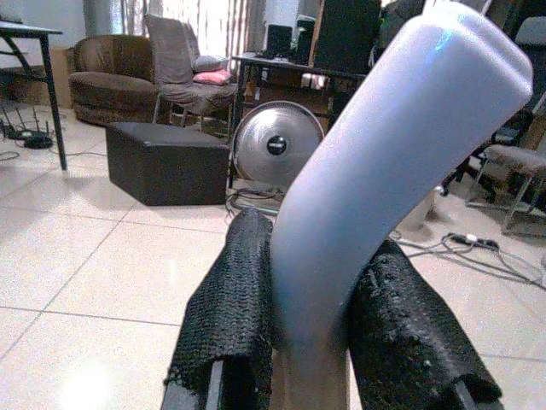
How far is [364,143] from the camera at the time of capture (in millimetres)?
63

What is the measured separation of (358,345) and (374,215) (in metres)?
0.03

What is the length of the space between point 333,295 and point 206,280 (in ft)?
0.08

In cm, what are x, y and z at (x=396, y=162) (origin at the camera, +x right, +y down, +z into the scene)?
(2.2, -0.7, 6.2)

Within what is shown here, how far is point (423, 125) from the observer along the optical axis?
0.06m

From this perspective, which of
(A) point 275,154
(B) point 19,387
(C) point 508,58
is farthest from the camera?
(A) point 275,154

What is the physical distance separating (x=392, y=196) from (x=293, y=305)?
30 mm

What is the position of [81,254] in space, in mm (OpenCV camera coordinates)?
(-626, 164, 1115)

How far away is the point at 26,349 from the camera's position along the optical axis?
2.588ft

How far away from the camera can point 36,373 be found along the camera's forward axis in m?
0.74

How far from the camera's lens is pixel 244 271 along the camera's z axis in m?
0.07

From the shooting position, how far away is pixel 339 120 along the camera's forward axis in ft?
0.23

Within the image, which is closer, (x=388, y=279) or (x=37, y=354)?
(x=388, y=279)

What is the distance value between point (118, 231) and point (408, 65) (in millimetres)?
1344

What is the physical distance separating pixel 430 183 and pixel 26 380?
941 millimetres

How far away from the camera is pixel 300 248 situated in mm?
68

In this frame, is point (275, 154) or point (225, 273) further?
point (275, 154)

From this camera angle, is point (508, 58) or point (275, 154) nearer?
point (508, 58)

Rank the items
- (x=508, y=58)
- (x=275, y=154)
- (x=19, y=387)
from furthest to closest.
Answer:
1. (x=275, y=154)
2. (x=19, y=387)
3. (x=508, y=58)

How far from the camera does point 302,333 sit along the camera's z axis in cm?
7.4

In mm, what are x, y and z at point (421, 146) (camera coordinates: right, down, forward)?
(26, -10, 61)

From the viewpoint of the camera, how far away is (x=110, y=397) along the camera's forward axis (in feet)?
2.36
